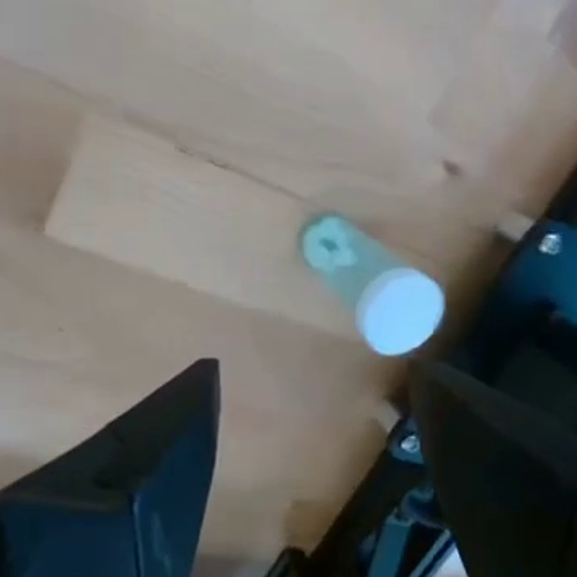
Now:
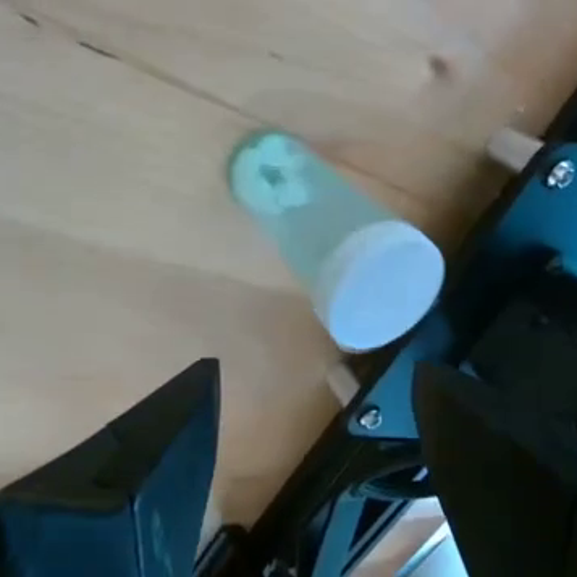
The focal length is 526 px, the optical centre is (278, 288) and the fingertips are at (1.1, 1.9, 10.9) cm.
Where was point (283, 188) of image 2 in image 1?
[337, 253]
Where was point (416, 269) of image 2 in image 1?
[423, 297]
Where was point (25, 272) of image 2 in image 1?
[158, 309]
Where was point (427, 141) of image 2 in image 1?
[445, 221]
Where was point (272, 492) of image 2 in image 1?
[330, 518]
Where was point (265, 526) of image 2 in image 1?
[323, 551]
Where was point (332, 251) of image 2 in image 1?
[363, 291]
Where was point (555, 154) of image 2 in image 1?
[543, 228]
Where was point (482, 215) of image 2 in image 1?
[494, 277]
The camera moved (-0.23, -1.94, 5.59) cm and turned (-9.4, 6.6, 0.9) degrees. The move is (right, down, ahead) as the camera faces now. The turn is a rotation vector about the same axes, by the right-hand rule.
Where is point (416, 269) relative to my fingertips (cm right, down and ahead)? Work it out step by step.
Match in image 1: (423, 297)
Lens distortion: small
Corrected for the turn = (423, 297) rotated by (9.4, -6.6, -0.9) degrees = (360, 209)
Shift in y = 209 - 269 = -60 px
Pixels from centre = 209 - 288 = -79 px
Depth = (focal length × move down - pixels from centre × move ahead) / shift = (526 × (-1.94) - (-79) × 5.59) / (-60) = (-1020.44 - (-441.61)) / (-60) = -578.83 / (-60) = 9.6 cm
Right of the camera = (x - centre x) × depth / focal length = (416 - 278) × 9.6 / 526 = 2.5 cm
Down from the camera = (y - centre y) × depth / focal length = (269 - 288) × 9.6 / 526 = -0.3 cm
Offset = (right, down, depth) - fingertips = (2.5, -0.3, 9.6) - (1.1, 1.9, 10.9) = (1.4, -2.2, -1.3) cm
Between the fingers? no
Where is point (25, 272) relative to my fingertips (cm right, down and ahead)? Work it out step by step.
Match in image 1: (158, 309)
Lens distortion: small
Corrected for the turn = (158, 309) rotated by (9.4, -6.6, -0.9) degrees = (91, 224)
Shift in x = 91 - 25 = 66 px
Pixels from centre = 91 - 278 = -187 px
Depth = (focal length × move right - pixels from centre × move ahead) / shift = (526 × (-0.23) - (-187) × 5.59) / 66 = (-120.98 - (-1045.33)) / 66 = 924.35 / 66 = 14.0 cm
Right of the camera = (x - centre x) × depth / focal length = (25 - 278) × 14.0 / 526 = -6.7 cm
Down from the camera = (y - centre y) × depth / focal length = (272 - 288) × 14.0 / 526 = -0.4 cm
Offset = (right, down, depth) - fingertips = (-6.7, -0.4, 14.0) - (1.1, 1.9, 10.9) = (-7.8, -2.3, 3.1) cm
Between the fingers? no
